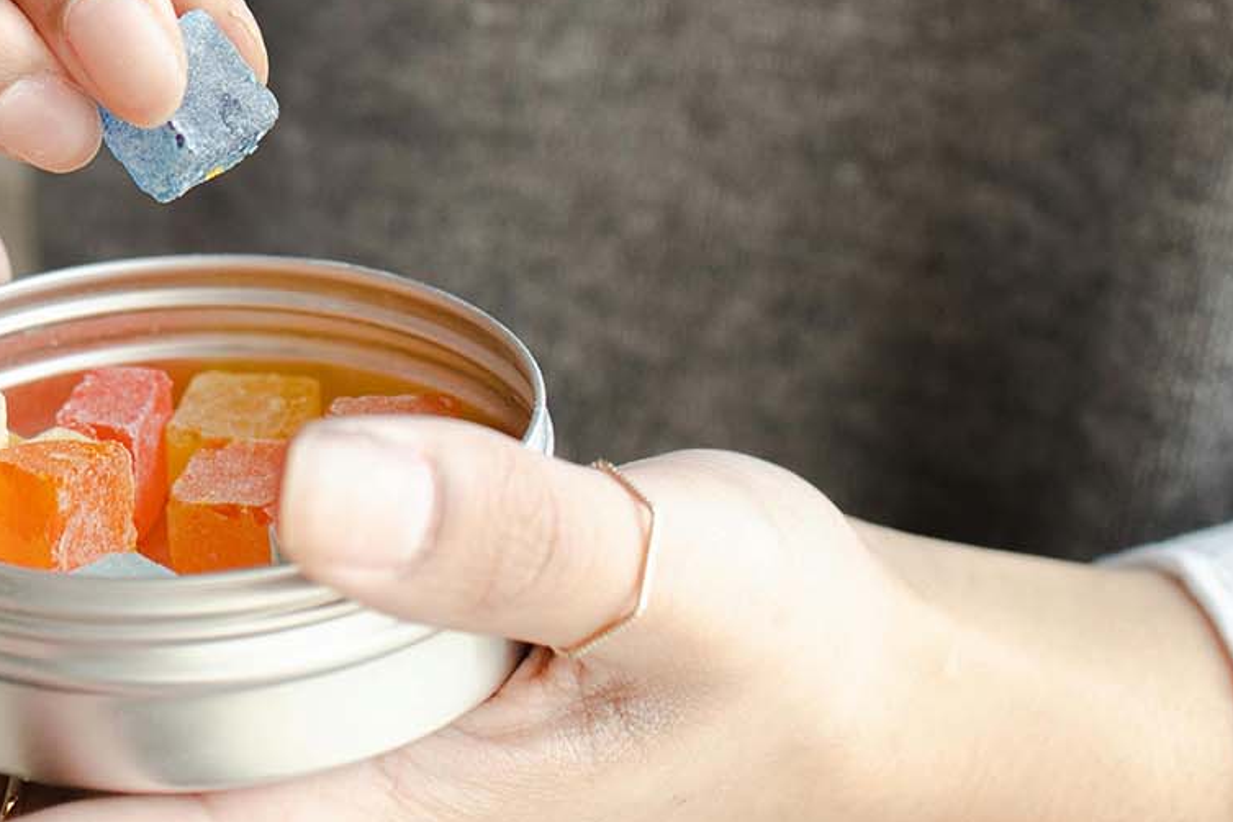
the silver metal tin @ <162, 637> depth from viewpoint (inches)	10.8
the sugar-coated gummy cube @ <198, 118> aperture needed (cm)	1.8
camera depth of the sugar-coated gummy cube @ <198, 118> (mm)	323
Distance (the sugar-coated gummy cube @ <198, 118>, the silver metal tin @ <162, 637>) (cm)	7.1
